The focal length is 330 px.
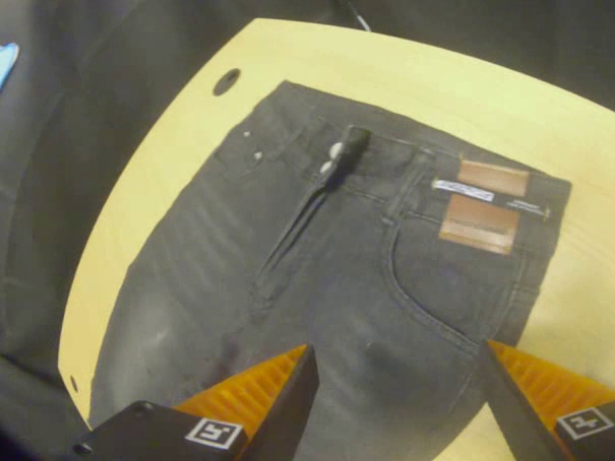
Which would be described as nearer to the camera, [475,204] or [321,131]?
[475,204]

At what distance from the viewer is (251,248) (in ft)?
0.865

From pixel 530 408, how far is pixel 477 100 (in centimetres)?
23.9

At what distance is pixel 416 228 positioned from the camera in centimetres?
18.9

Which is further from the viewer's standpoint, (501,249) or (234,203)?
(234,203)

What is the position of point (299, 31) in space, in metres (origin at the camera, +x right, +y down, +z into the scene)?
(-0.033, -0.329, 0.400)

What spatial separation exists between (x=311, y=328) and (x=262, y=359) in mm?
54

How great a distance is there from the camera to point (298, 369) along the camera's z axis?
5.01 inches

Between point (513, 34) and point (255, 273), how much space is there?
53.9 cm

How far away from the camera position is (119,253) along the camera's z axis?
1.472 ft

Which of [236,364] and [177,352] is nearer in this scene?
[236,364]

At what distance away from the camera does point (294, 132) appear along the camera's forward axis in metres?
0.284

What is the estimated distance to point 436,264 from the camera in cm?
17.7

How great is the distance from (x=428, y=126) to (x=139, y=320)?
385 millimetres

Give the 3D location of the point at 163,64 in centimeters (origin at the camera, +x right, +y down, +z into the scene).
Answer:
(-33.9, -38.2, 56.4)

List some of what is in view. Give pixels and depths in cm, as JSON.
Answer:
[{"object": "waist", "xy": [411, 152], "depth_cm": 20.5}]

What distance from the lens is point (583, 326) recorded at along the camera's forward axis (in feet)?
0.407

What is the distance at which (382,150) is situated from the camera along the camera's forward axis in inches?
8.49
